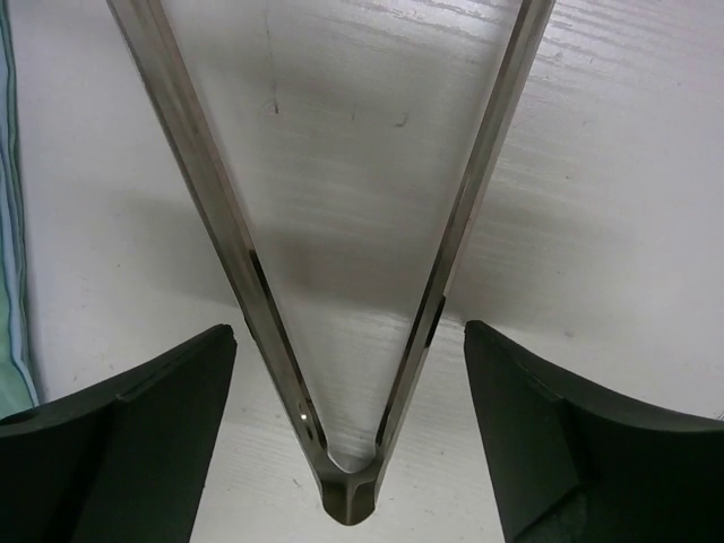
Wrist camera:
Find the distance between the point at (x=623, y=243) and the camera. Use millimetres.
136

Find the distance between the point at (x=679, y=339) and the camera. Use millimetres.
148

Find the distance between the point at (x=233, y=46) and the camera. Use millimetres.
123

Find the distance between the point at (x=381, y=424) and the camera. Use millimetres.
176

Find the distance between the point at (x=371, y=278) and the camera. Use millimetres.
149

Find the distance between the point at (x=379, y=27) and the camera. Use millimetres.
118

